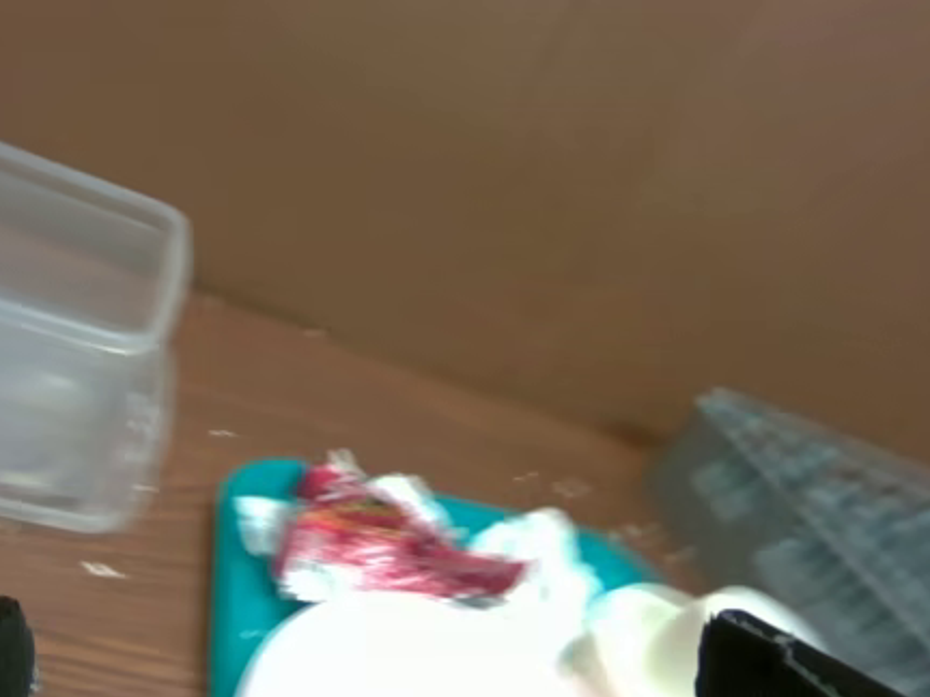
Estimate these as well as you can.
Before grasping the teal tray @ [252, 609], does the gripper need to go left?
yes
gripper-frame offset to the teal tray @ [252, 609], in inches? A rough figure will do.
2 inches left, then 7 inches down, then 7 inches forward
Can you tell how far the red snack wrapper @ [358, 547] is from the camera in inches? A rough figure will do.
14 inches
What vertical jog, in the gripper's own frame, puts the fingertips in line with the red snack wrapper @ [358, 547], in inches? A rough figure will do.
6 inches down
